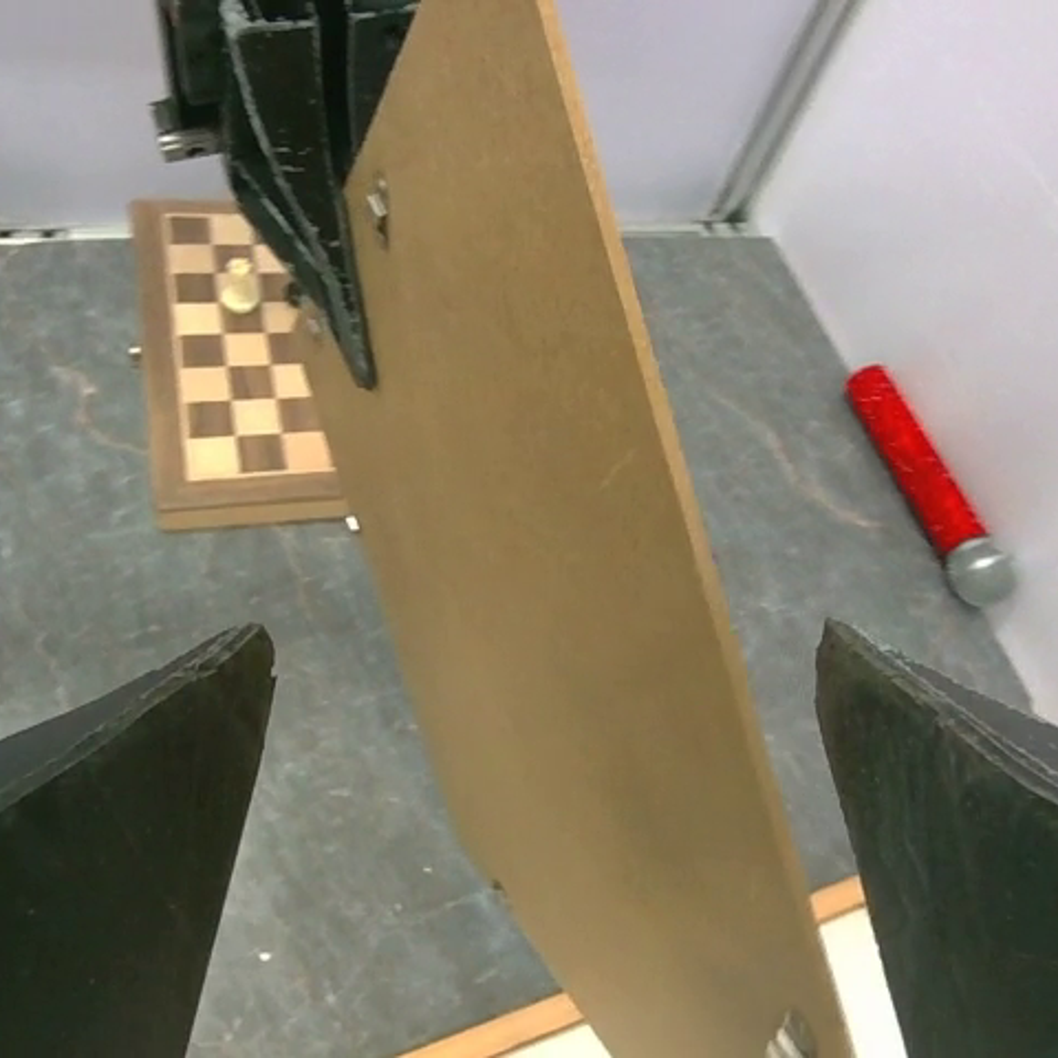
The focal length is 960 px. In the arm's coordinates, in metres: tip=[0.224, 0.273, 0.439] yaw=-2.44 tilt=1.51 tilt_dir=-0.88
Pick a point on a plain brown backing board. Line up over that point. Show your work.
Plain brown backing board: at (503, 450)
Spot straight below the gripper: (316, 1033)
Offset right in the picture: about -0.001 m
Offset up in the picture: about 0.066 m
Picture right, in the arm's axes = (cos(yaw), sin(yaw)) = (cos(-2.44), sin(-2.44)) = (-0.764, -0.645)
Picture up, in the arm's axes = (-sin(yaw), cos(yaw)) = (0.645, -0.764)
Move = offset right * picture right + offset up * picture up = -0.001 * (-0.764, -0.645) + 0.066 * (0.645, -0.764) = (0.043, -0.050) m
New position = tip + move = (0.224, 0.273) + (0.043, -0.050) = (0.267, 0.223) m
Distance to move = sqrt(0.043^2 + (-0.050)^2) = 0.066 m
Lined up before moving (within 0.02 m)? 0.066 >= 0.02, so no
